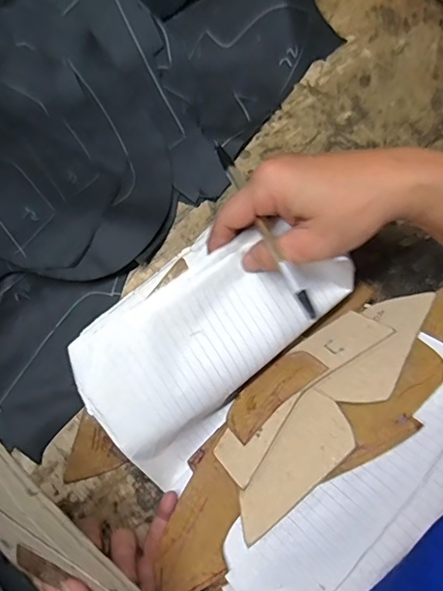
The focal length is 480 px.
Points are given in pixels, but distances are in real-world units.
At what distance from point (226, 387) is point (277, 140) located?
222 mm

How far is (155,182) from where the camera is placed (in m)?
0.395

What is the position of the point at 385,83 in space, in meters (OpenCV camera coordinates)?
(0.140, -0.181, 0.425)

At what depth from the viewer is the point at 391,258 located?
1.276ft

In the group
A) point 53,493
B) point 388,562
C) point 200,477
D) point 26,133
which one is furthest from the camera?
point 26,133

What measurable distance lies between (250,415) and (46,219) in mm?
211

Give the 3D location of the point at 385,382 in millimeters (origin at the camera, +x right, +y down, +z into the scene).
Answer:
(106, 57, 308)

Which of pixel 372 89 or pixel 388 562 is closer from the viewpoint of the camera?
pixel 388 562

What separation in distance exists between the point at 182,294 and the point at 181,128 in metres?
0.174

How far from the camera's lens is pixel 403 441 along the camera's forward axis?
0.282m

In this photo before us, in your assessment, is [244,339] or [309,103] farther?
[309,103]

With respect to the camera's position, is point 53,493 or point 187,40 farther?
point 187,40

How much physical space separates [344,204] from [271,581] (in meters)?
0.212

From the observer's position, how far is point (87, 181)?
389mm

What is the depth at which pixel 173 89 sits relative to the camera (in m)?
0.420

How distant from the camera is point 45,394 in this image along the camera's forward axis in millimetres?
365

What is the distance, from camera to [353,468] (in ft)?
0.933

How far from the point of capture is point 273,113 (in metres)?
0.421

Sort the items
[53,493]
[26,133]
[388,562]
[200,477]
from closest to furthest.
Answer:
[388,562] → [200,477] → [53,493] → [26,133]

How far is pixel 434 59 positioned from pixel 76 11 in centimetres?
30.4

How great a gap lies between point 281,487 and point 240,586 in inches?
2.35

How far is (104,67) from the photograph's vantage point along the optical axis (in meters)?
0.414

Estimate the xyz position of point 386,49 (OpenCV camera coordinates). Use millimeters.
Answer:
(144, -213, 434)
